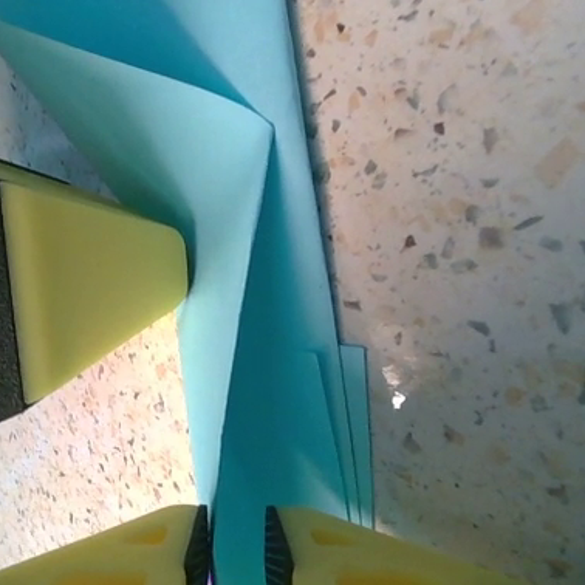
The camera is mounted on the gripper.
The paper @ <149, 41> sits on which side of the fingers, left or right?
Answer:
Left, as far as I can tell.
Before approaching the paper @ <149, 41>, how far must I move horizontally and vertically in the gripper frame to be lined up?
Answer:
Go 1.7 cm left and 6.7 cm up.
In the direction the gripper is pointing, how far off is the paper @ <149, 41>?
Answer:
About 6.3 cm.
